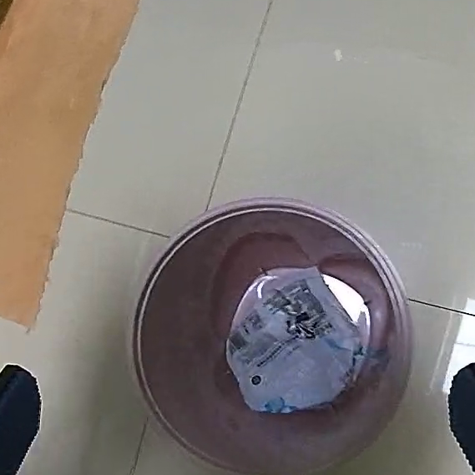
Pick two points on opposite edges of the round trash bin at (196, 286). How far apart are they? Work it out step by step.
True size ≈ 20.4 cm
Edge pixels: (132, 338), (411, 338)
Size in pixels = 411 - 132 = 279 px
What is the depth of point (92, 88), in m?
0.678
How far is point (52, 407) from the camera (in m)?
0.606
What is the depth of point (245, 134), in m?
0.612
